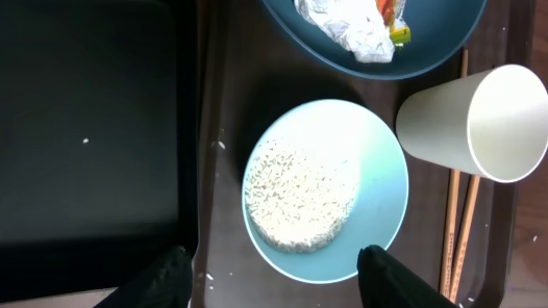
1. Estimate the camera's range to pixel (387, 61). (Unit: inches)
9.7
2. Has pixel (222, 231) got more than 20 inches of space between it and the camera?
No
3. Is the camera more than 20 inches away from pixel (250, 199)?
No
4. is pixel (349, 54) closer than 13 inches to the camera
Yes
